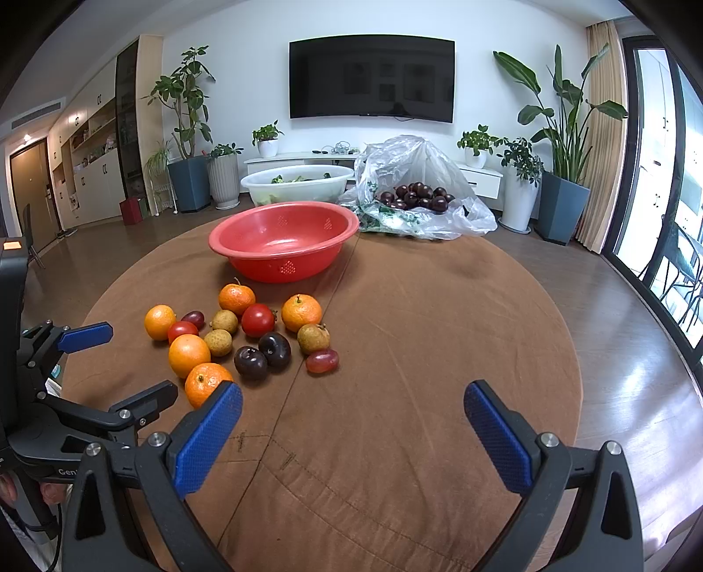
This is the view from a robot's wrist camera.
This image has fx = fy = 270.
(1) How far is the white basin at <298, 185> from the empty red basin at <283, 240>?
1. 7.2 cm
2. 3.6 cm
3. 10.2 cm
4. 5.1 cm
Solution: 3
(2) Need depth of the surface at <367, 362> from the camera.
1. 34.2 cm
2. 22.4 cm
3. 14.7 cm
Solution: 2
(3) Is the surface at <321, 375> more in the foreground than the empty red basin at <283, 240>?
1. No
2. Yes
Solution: 2
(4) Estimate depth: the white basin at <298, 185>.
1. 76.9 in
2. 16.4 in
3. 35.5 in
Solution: 2
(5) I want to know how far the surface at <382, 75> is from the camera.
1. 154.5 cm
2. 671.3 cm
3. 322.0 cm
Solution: 1
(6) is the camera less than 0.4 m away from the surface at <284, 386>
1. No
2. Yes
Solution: 2
